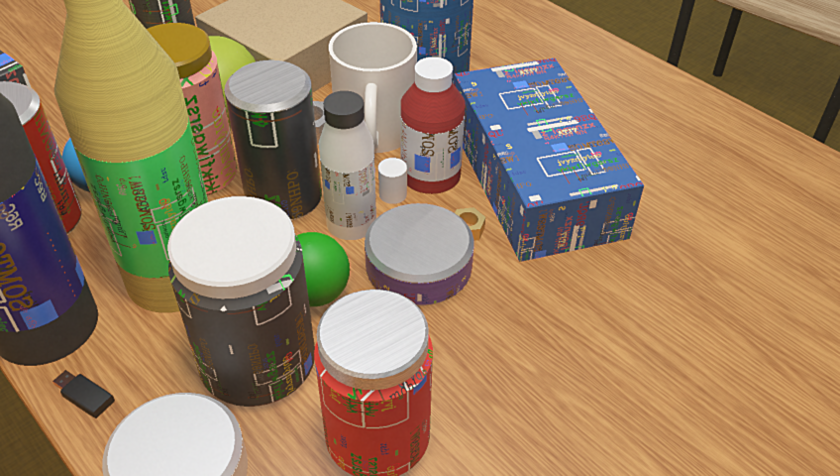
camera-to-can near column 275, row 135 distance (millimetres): 638
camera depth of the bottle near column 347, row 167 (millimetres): 638
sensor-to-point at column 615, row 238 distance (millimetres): 692
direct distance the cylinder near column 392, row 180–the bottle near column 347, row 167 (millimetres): 76
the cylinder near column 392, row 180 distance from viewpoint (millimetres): 706
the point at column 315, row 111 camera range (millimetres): 794
